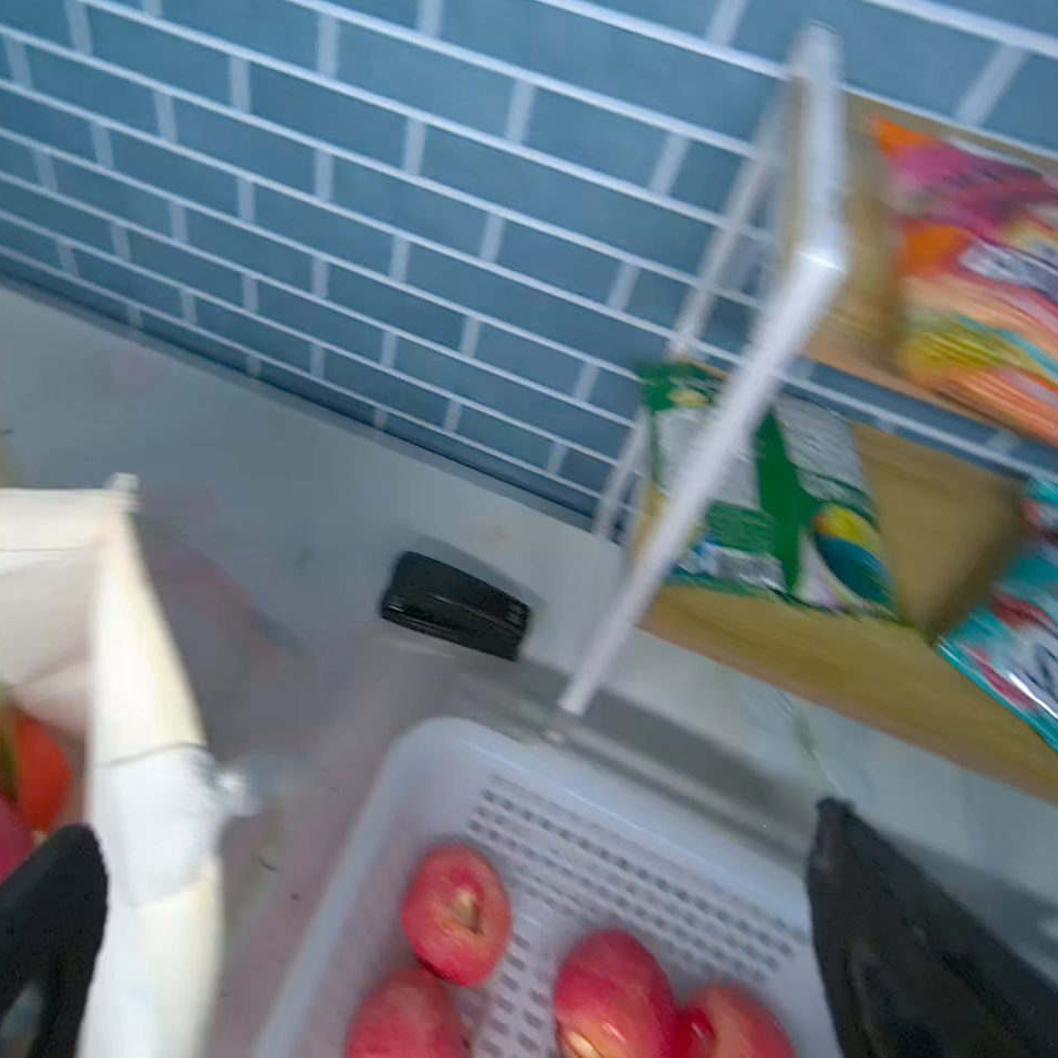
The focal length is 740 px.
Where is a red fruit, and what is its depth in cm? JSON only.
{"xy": [458, 909], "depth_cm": 36.9}
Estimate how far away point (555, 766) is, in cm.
37.2
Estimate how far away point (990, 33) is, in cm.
34.3
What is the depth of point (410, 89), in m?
0.458
